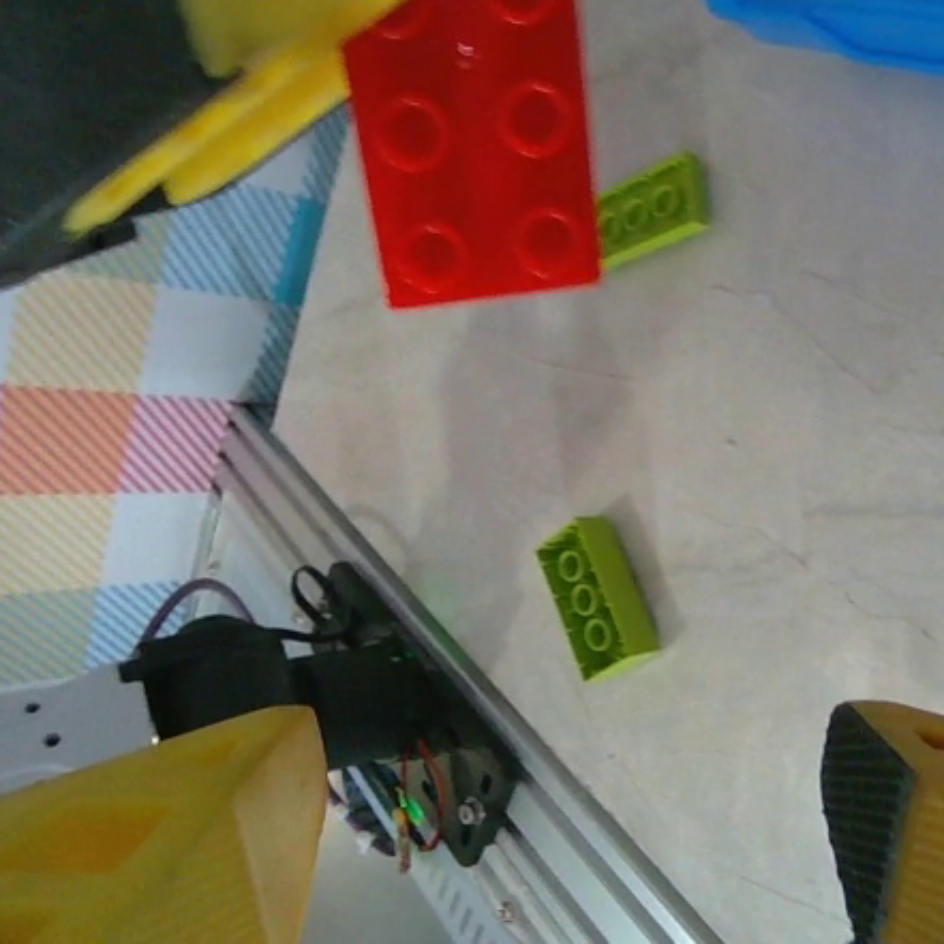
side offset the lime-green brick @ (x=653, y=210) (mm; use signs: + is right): +36
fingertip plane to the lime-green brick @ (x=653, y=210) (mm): 292
